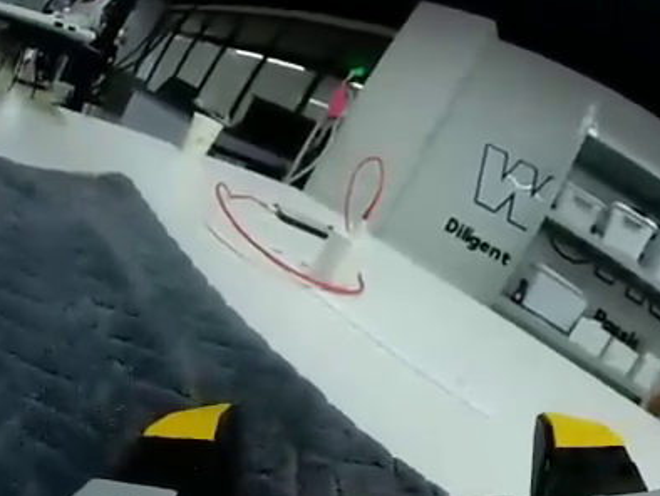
Need depth of point 458,47 from the camera. Answer in a sentence.
The photo places point 458,47 at a depth of 2.33 m.
Need depth of point 387,143 from the camera. Answer in a sentence.
The photo places point 387,143 at a depth of 2.55 m.
Need depth of point 503,165 from the camera. Answer in a sentence.
The photo places point 503,165 at a depth of 2.29 m.
Need depth of point 582,253 from the camera. Answer in a sentence.
The photo places point 582,253 at a depth of 1.97 m.
Need depth of point 287,79 from the camera. Answer in a sentence.
The photo places point 287,79 at a depth of 3.83 m.
